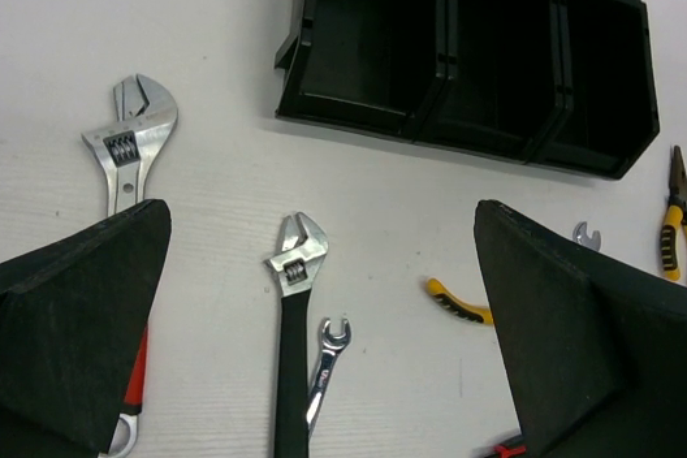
forward gap from the gripper tips along the gripper's pointing direction to the small spanner seen at x=325, y=368: 3.3 centimeters
finger-to-black-handled wrench seen at x=292, y=329 gap: 24.9 centimeters
